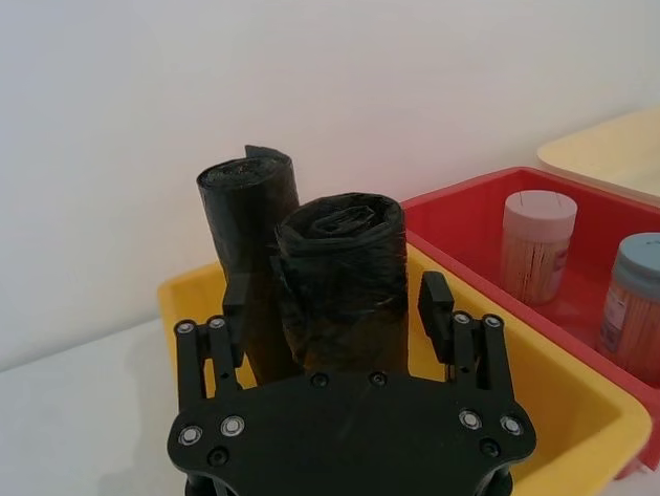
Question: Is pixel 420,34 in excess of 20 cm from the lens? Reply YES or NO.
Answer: YES.

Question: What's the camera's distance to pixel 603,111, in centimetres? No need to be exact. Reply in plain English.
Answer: Relative to the camera, pixel 603,111 sits at a depth of 56 cm.

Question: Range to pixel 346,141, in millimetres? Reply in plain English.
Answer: The range from the camera to pixel 346,141 is 391 mm.

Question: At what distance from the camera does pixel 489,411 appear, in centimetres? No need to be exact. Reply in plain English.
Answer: Pixel 489,411 is at a depth of 11 cm.

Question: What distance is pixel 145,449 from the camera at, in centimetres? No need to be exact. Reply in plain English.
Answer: Looking through the camera, pixel 145,449 is about 26 cm away.

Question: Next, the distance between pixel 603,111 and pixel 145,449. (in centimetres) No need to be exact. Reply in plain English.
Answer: distance from pixel 603,111 to pixel 145,449 is roughly 66 cm

